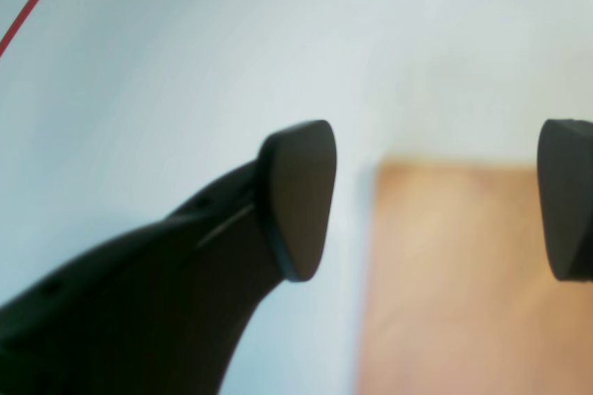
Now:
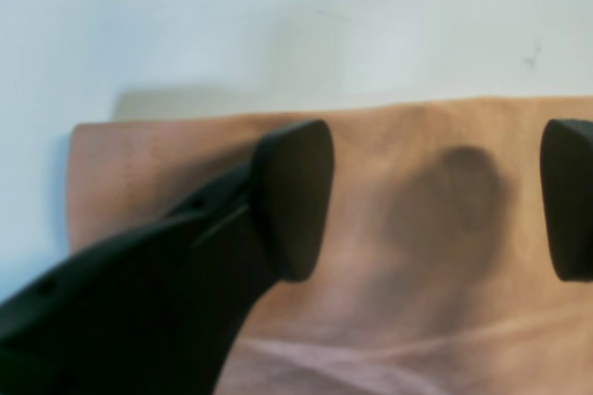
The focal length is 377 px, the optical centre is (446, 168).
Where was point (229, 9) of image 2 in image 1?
[416, 126]
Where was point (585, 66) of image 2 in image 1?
out of view
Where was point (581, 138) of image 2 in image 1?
on the gripper
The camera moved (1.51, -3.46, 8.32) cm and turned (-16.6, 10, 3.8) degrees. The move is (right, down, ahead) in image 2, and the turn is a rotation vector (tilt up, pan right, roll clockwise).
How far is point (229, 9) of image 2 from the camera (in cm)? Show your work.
In image 1: (416, 126)
Lens distortion: small
Corrected for the turn = (416, 126) rotated by (16.6, -10, -3.8) degrees = (336, 9)
Disparity in x = 336 - 229 = 107 px
Pixels from centre = 336 - 446 = -110 px
Depth = (focal length * move right - pixels from centre * move ahead) / disparity = (377 * 1.51 - (-110) * 8.32) / 107 = (569.27 - (-915.2)) / 107 = 1484.47 / 107 = 13.9 cm
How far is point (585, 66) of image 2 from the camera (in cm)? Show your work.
In image 1: out of view, so can't triangulate
Estimated depth: about 15.7 cm
